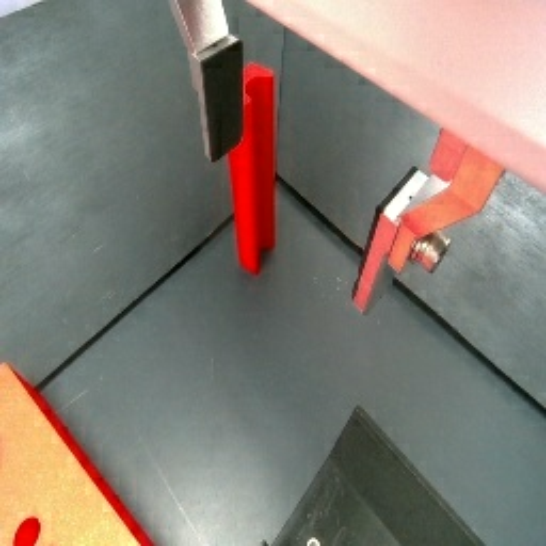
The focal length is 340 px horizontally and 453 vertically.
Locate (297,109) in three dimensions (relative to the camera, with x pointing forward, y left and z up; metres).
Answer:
(0.398, -0.037, 0.148)

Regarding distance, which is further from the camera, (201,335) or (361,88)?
(361,88)

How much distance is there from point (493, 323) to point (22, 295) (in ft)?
1.35

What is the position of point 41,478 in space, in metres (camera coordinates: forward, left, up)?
(0.218, 0.149, -0.101)

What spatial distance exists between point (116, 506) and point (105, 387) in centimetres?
9.6

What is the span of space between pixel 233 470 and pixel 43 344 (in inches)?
7.35

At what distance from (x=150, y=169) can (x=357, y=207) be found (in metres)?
0.22

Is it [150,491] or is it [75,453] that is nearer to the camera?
[75,453]

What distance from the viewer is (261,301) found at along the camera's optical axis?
339 millimetres

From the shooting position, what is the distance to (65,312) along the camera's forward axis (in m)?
0.30

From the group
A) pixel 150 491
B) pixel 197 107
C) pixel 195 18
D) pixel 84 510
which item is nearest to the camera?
pixel 195 18

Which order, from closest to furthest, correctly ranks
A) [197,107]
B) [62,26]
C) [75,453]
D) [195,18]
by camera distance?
[195,18] < [75,453] < [62,26] < [197,107]

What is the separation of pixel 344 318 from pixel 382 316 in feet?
0.12

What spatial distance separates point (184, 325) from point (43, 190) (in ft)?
0.50

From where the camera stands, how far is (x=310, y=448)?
0.27 m

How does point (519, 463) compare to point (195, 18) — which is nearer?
point (195, 18)

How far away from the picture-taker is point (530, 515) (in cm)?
24.9

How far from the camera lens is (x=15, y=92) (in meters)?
0.28

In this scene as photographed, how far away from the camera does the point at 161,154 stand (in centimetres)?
33.9

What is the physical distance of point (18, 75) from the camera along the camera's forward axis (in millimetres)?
277

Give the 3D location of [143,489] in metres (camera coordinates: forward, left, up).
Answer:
(0.261, 0.096, -0.126)

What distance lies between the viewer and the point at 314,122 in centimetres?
38.6

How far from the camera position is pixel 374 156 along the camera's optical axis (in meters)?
0.35
